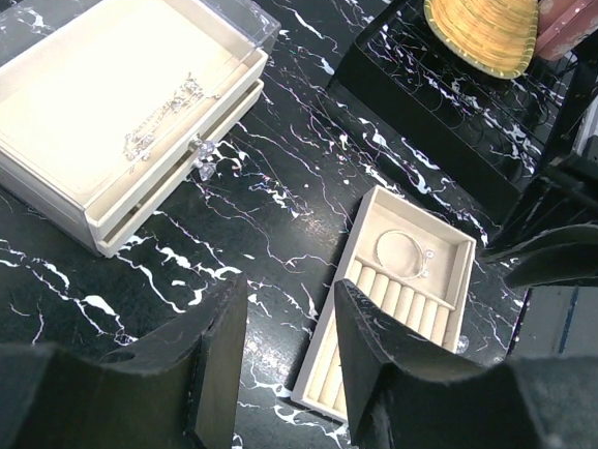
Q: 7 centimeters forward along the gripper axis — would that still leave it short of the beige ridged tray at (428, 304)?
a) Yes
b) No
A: a
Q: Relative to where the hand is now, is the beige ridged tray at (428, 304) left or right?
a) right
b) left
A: a
